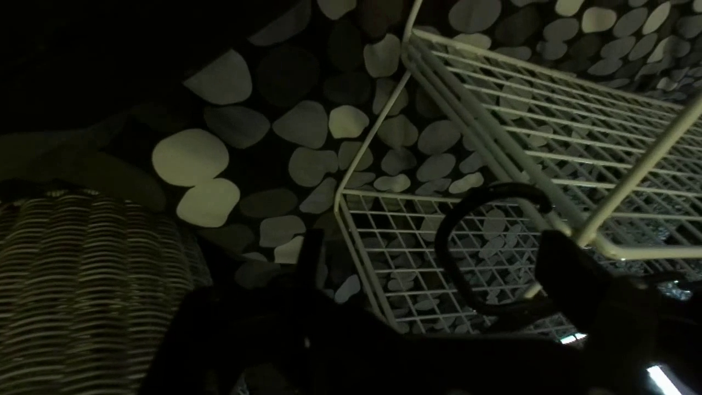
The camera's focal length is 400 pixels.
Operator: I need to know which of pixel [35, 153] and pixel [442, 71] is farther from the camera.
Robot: Pixel [442, 71].
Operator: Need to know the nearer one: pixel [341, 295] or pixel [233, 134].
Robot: Pixel [233, 134].
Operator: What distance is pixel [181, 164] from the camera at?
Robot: 31.7 cm.
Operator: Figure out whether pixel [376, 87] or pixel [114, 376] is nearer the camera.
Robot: Pixel [114, 376].
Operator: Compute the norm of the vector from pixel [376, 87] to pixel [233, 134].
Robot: 12.8 cm.
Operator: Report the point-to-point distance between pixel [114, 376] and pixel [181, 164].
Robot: 15.5 cm.
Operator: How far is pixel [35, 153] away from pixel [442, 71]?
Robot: 25.2 cm.
